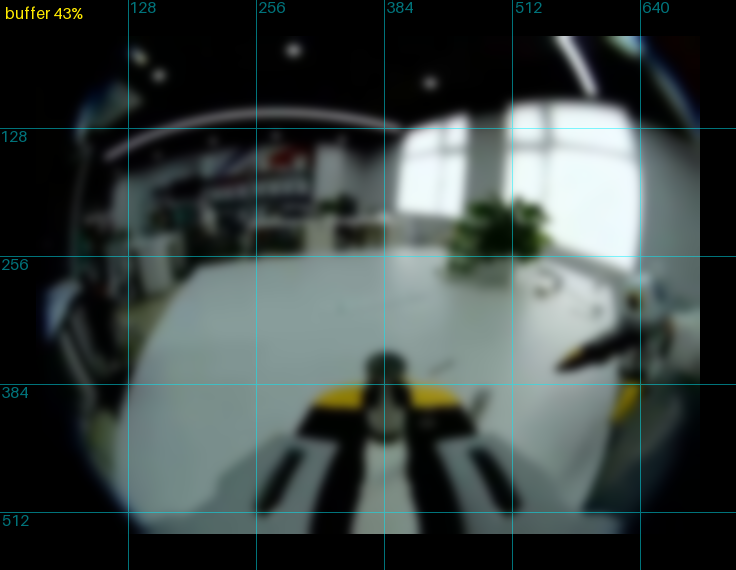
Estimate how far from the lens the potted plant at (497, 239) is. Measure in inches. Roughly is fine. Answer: Approximately 29 inches.
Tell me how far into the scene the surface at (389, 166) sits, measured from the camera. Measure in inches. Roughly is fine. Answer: Approximately 171 inches.
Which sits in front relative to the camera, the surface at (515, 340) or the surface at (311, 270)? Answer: The surface at (515, 340).
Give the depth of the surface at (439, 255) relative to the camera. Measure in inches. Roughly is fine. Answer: Approximately 47 inches.
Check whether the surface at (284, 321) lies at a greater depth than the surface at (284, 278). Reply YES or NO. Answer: NO.
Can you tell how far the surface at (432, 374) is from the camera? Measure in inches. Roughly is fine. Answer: Approximately 13 inches.
